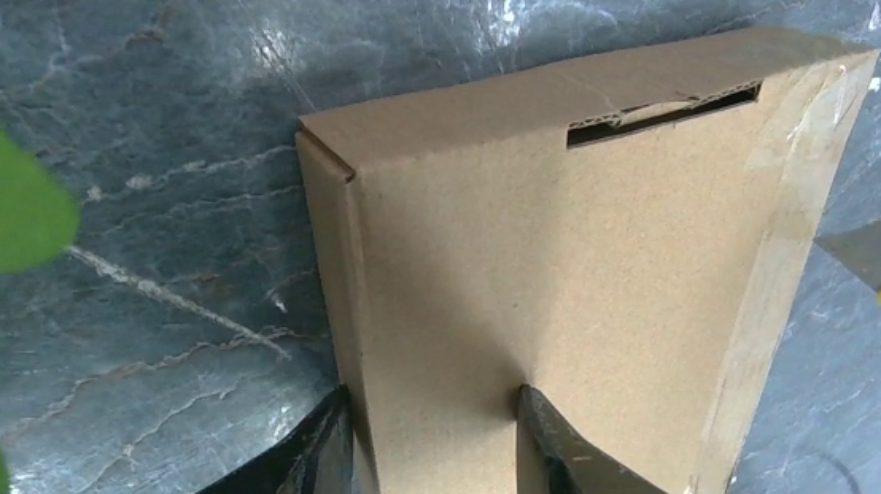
Q: If the left half of the photo were blacked out, could you still see the yellow cutter at (877, 253)?
1) no
2) yes
A: 2
Q: Which way should the camera pan to bring the yellow cutter at (877, 253) to the middle of the frame: left or right?
1) right
2) left
A: 1
